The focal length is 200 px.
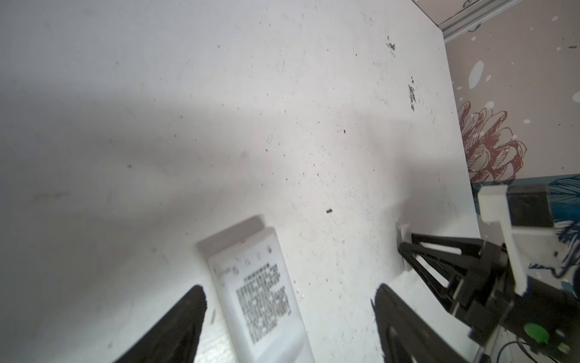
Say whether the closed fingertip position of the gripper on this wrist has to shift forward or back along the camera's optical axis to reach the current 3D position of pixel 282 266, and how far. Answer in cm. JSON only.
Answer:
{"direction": "forward", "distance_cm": 5.7}

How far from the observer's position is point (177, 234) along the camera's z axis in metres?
0.128

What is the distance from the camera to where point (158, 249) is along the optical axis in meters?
0.121

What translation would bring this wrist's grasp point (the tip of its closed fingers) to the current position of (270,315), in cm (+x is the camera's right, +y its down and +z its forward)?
(-1.2, 3.8, 4.7)

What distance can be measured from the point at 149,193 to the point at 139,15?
10.7 cm

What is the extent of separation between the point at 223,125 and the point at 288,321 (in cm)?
14.3

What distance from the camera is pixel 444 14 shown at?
551mm

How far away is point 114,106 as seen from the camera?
0.382ft

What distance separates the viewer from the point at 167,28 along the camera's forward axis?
5.48 inches

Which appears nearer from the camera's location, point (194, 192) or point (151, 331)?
point (151, 331)

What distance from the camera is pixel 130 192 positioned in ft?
0.382

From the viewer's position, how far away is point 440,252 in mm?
238

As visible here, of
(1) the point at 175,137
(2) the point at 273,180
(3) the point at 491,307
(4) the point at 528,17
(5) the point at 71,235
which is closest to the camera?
(5) the point at 71,235

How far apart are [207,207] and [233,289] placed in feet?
0.173

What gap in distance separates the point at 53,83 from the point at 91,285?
0.318 ft

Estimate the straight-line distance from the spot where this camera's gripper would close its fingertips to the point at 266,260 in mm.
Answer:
53

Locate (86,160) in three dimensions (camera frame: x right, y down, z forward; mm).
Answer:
(-106, -8, 107)

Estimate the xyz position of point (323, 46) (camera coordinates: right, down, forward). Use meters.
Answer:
(0.041, -0.143, 0.240)

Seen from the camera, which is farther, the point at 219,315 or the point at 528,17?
the point at 528,17

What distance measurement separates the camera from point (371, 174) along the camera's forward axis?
0.264 metres

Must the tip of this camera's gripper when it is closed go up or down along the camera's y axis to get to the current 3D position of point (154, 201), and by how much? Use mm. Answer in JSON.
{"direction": "up", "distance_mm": 37}

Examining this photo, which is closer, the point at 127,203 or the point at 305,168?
the point at 127,203

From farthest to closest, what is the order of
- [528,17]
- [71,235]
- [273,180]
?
[528,17] → [273,180] → [71,235]

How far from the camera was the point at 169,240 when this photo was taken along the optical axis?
0.125 metres

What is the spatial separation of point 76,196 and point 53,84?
54 mm

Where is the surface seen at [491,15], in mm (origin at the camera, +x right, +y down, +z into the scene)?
(529, -393, 530)

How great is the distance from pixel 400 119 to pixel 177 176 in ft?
1.112
